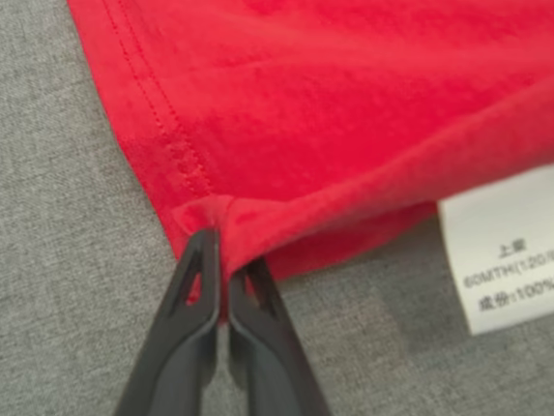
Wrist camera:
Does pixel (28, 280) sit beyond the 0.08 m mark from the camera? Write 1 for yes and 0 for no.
1
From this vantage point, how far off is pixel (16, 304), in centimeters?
Depth: 11.7 cm.
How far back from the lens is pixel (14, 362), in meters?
Depth: 0.112 m.
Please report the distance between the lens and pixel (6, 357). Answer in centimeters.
It's roughly 11.2 cm from the lens.
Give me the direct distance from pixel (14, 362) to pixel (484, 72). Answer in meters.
Close to 0.154 m.
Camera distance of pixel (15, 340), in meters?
Around 0.114 m.
